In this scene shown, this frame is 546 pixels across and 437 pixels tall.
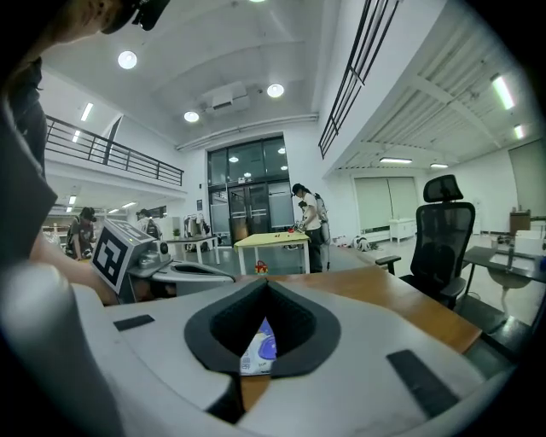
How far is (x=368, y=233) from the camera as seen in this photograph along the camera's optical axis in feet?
12.921

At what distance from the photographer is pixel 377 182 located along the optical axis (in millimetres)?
3944

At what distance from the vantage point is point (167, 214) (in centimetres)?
503.1

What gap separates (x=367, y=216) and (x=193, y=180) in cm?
694.1

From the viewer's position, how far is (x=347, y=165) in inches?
145.79

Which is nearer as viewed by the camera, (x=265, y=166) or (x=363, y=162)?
(x=363, y=162)

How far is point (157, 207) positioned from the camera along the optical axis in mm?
5038

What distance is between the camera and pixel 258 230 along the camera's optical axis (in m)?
4.844

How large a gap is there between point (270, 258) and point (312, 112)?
16.659 ft

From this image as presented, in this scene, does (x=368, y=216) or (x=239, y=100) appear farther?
(x=368, y=216)

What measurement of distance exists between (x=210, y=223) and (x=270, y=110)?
4908 millimetres

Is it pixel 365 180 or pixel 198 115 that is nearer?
pixel 198 115

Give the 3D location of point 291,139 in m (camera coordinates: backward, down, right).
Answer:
(-4.265, -2.812, 0.758)

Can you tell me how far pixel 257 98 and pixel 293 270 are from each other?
17.258 feet

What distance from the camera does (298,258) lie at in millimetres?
3271

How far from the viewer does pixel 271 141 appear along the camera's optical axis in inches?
184.79

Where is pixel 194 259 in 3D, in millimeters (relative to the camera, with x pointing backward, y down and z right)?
(-3471, 1302, -2305)
